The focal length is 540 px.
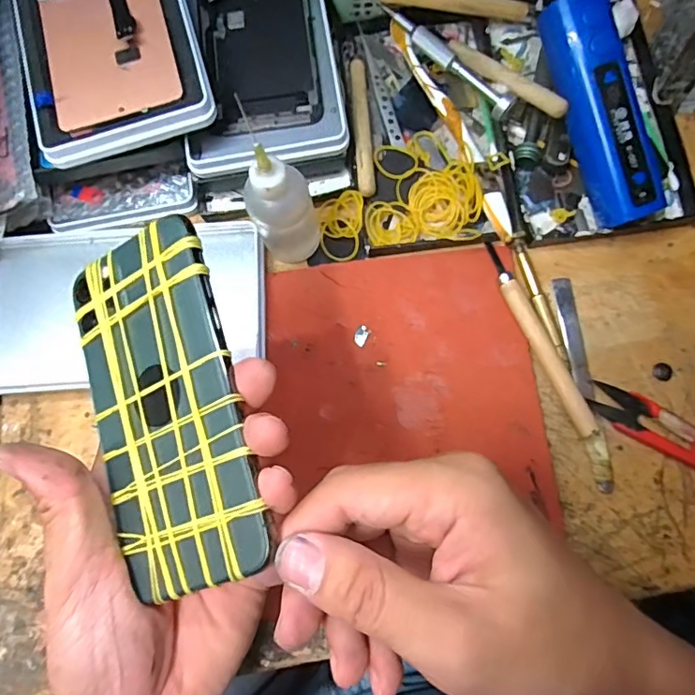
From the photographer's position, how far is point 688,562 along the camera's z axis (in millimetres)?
296

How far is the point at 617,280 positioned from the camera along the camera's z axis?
13.17 inches

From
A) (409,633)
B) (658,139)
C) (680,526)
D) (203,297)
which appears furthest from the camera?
(658,139)

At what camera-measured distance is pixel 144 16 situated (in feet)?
1.044

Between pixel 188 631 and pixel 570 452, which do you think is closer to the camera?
pixel 188 631

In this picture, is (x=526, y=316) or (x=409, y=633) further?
(x=526, y=316)

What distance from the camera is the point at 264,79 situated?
34.4cm

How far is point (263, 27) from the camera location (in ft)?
1.156

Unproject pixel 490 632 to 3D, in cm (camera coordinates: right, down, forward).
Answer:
(4.3, 8.6, 16.2)

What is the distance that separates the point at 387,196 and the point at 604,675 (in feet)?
0.895

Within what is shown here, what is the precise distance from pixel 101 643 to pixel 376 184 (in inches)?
11.04

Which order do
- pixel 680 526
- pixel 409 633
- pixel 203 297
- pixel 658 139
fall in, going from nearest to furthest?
pixel 409 633
pixel 203 297
pixel 680 526
pixel 658 139

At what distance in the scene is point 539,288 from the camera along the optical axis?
33.4 centimetres

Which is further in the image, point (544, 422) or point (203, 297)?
point (544, 422)

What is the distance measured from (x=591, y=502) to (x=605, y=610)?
0.460ft

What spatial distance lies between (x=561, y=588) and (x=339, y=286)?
22.0 cm

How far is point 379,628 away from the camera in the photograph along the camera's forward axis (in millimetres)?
168

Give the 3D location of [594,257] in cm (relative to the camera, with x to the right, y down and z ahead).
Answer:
(15.5, -5.7, 33.9)

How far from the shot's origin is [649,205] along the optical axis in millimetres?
312

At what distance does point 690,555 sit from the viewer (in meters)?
0.297

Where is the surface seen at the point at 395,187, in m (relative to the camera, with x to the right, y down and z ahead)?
(0.031, -0.103, 0.347)

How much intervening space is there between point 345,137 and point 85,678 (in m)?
0.295

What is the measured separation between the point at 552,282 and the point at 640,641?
0.213 meters
